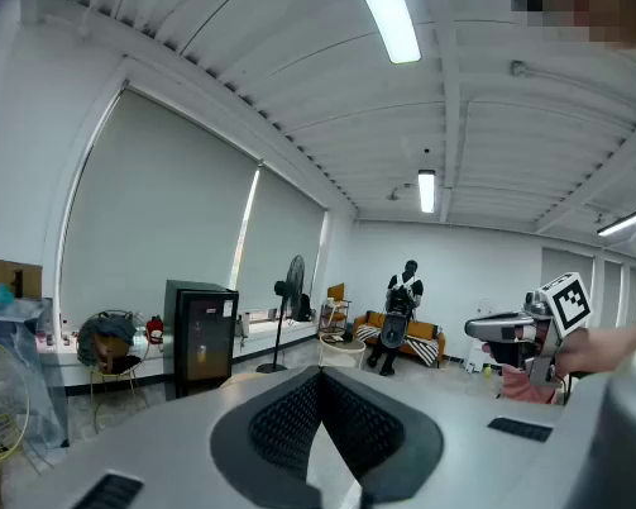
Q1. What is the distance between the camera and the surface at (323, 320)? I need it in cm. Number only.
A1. 348.4

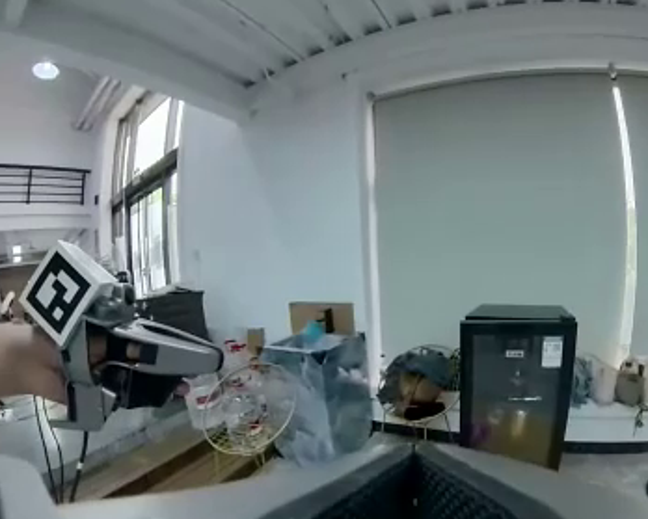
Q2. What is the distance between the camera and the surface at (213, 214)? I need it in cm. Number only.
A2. 285.9

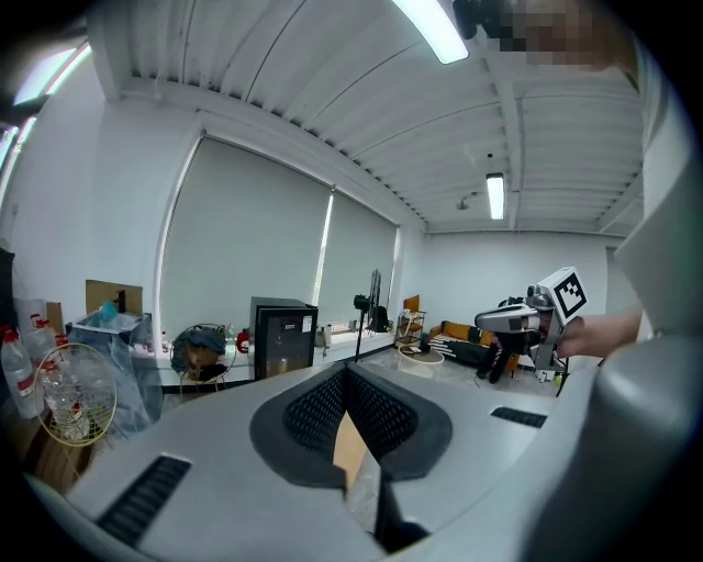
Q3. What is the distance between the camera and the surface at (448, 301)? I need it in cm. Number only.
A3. 324.2

